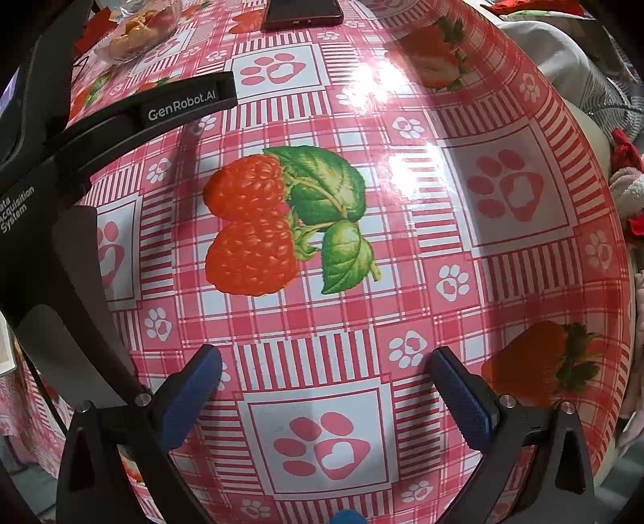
Could you estimate how far point (428, 310) is from the camera (centimetres)? Return JSON. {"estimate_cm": 16.0}
Could you estimate how far point (357, 443) is from the camera (centimetres)? Return JSON. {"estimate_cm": 14.9}
Could you estimate how far point (417, 332) is from the camera (centimetres)? Return JSON. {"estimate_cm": 15.9}
Could you estimate how far point (516, 386) is from the camera (centimetres)? Return JSON. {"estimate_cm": 14.1}
